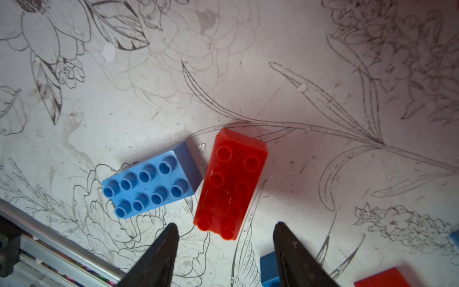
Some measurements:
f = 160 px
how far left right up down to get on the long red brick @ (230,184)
0.2 cm to the right / 2.1 cm up
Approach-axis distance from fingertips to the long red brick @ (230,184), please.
About 1.5 cm
